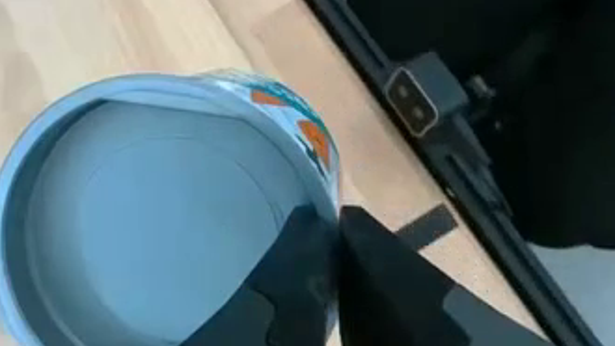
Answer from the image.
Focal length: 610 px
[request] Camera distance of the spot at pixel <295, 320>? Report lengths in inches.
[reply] Around 2.6 in.
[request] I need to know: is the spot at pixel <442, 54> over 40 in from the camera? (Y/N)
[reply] N.
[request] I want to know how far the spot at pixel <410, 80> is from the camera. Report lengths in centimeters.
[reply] Around 40.3 cm.
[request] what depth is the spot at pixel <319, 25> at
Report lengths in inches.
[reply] Around 18.7 in.
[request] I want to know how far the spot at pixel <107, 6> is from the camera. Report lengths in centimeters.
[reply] Around 40.6 cm.
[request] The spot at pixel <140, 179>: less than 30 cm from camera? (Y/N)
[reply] Y.
